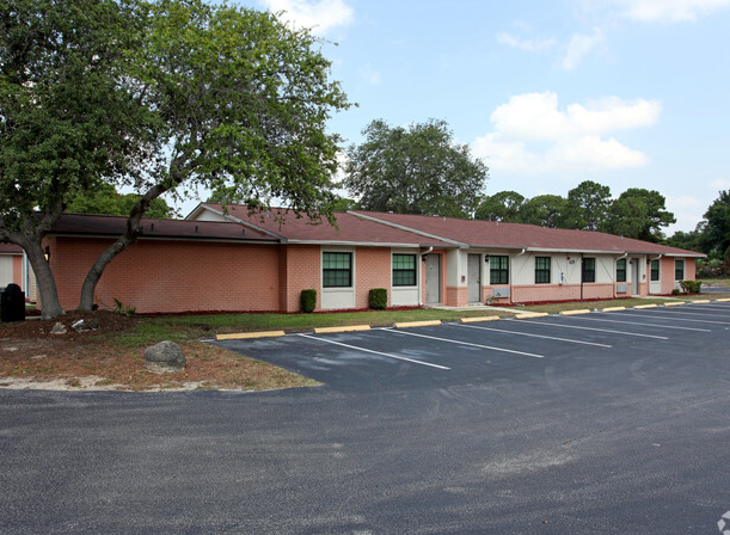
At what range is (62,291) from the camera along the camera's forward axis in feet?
54.3

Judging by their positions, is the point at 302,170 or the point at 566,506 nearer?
the point at 566,506

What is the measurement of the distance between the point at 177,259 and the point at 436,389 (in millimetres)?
12645

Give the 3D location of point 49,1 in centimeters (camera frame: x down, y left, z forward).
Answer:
(-584, 692, 1193)

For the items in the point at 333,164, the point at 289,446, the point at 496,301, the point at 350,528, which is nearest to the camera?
the point at 350,528

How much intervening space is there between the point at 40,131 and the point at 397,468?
10.3 m

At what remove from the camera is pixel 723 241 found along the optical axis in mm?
71231

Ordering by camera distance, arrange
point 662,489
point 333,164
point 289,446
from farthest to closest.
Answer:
point 333,164, point 289,446, point 662,489

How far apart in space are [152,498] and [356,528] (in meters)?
1.72

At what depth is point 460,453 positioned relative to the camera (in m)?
5.61

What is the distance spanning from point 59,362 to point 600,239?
31.5 m

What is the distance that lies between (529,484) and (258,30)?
1211cm

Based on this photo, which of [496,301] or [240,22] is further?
[496,301]

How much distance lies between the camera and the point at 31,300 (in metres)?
22.4

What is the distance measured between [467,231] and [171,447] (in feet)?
75.4

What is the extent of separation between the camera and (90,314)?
13417mm

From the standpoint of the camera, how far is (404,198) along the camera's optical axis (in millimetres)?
49162

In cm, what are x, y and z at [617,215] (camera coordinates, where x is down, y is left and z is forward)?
(-703, -3408, 7359)

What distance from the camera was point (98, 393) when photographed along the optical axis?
25.8ft

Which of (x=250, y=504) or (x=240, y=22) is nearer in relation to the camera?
(x=250, y=504)

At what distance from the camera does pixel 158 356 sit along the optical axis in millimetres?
9283

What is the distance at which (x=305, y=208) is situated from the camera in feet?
50.1

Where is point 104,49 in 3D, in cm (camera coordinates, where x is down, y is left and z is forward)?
(-509, 607, 1267)
